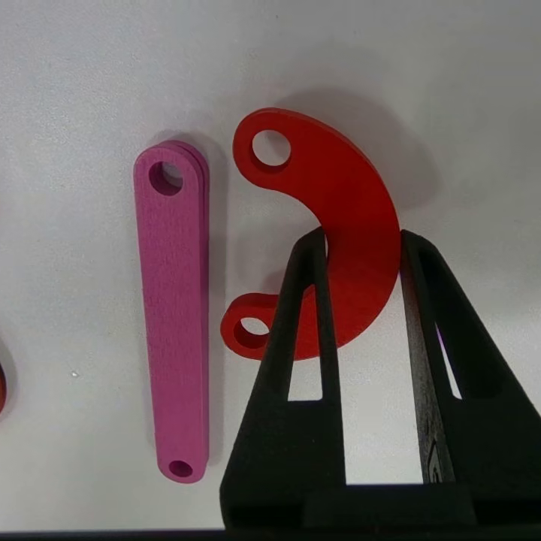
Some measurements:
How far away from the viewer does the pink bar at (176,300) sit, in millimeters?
144 millimeters.
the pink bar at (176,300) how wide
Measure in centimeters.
1.9 centimeters.
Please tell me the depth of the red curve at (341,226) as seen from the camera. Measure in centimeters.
12.1 centimeters.
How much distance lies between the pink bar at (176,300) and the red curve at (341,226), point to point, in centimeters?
5.7 centimeters.
